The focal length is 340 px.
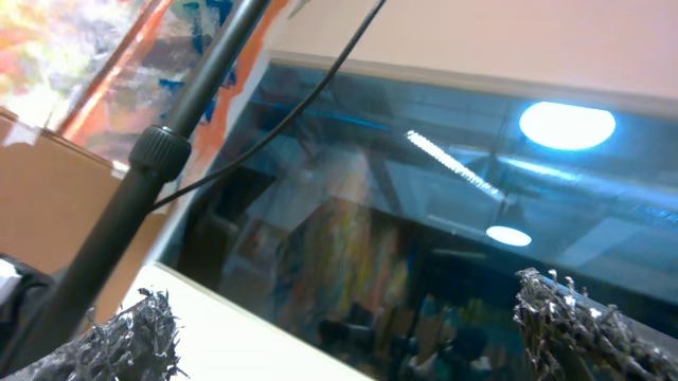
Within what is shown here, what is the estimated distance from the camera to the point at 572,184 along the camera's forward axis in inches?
37.65

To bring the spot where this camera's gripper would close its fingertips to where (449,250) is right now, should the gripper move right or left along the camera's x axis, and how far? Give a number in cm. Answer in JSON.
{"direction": "right", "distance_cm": 33.3}

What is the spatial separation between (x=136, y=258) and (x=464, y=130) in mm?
1146

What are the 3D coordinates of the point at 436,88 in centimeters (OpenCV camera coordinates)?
(33.5, -33.4, 113.8)

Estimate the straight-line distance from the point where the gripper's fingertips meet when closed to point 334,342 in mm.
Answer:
978

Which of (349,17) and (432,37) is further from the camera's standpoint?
(349,17)

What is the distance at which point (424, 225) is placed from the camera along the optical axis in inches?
41.36

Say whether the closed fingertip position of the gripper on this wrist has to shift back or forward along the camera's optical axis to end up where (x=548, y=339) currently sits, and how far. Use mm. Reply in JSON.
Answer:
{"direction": "back", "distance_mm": 21}

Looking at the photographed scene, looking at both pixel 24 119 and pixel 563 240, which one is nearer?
pixel 24 119

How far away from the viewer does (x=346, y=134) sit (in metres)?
1.24

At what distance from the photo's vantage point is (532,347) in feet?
0.26

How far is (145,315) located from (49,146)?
1.01m

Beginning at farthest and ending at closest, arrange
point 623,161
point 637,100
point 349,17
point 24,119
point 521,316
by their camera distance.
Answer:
point 349,17
point 623,161
point 637,100
point 24,119
point 521,316

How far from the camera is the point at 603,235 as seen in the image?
0.90m

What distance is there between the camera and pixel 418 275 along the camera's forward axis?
100.2 cm

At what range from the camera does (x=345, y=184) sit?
117.3 centimetres

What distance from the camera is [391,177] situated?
113.6 cm

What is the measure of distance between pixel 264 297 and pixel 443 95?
87.4 centimetres

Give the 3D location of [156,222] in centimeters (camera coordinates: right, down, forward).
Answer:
(-61.4, 11.6, 117.0)

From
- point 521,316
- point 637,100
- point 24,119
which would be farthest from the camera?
point 637,100

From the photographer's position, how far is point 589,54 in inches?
35.96

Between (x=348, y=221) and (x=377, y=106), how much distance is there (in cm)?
42.4

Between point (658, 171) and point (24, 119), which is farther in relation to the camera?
point (658, 171)

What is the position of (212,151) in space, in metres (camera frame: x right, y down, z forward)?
(-0.473, -0.142, 1.315)

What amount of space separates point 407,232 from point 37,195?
39.04 inches

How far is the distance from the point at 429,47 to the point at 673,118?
661 millimetres

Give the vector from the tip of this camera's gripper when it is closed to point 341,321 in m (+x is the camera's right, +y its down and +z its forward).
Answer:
(0.017, 0.353, 0.910)
